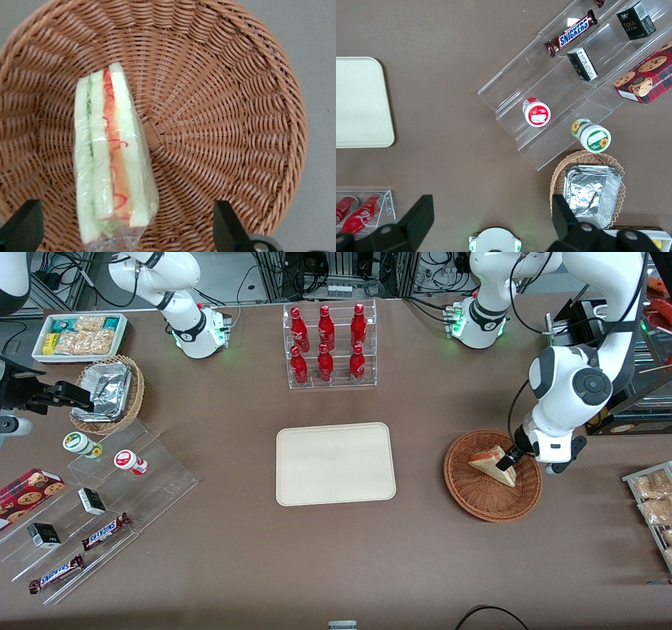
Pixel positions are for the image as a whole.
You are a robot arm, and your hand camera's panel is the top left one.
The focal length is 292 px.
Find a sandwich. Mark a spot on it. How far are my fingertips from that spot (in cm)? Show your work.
Where the fingertips would meet: pixel (130, 204), depth ≈ 16.3 cm
Sandwich: pixel (109, 153), depth ≈ 21.5 cm
Ahead = object depth − fingertip depth = 21.5 − 16.3 = 5.2 cm
Right of the fingertips ≈ -2.0 cm
Down from the fingertips ≈ -2.2 cm
Distance = √(ahead² + right² + down²) = √(5.2² + (-2.0)² + (-2.2)²) = 6.0 cm
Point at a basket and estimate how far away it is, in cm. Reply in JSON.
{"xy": [225, 115], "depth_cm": 29.5}
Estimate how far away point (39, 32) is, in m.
0.247
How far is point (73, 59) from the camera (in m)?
0.287
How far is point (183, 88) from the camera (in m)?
0.293
